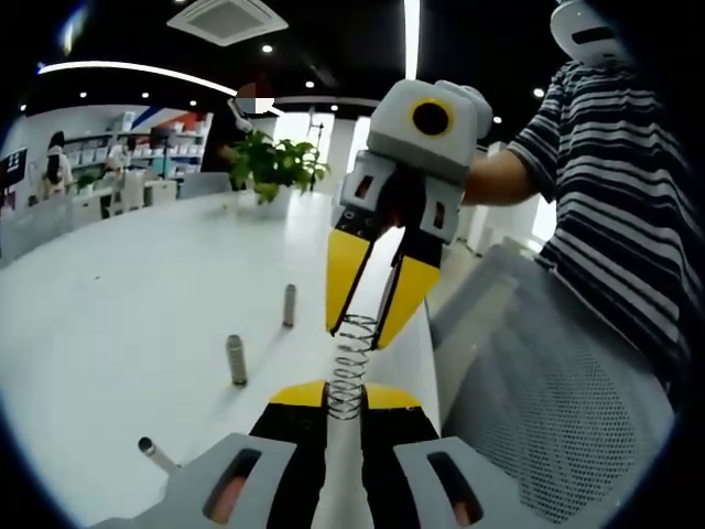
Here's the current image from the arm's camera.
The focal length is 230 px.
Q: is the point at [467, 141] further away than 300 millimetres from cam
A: No.
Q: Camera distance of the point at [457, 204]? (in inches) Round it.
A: Approx. 6 inches.
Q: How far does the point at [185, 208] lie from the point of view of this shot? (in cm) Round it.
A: Approx. 82 centimetres.
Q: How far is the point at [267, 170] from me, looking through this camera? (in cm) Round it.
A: Approx. 72 centimetres.
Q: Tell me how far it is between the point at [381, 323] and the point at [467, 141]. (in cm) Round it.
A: Approx. 13 centimetres.
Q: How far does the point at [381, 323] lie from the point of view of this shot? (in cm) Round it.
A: Approx. 10 centimetres.
